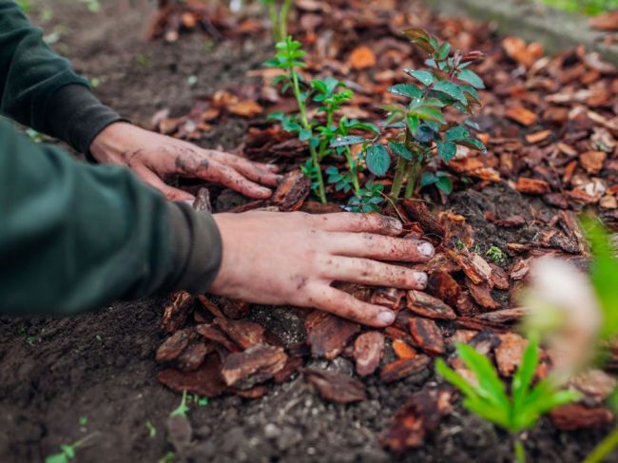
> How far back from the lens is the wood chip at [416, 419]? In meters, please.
0.573
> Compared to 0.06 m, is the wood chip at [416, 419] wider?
no
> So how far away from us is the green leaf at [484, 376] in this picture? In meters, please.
0.549
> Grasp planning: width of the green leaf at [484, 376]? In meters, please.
0.013
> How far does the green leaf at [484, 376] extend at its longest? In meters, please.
0.054
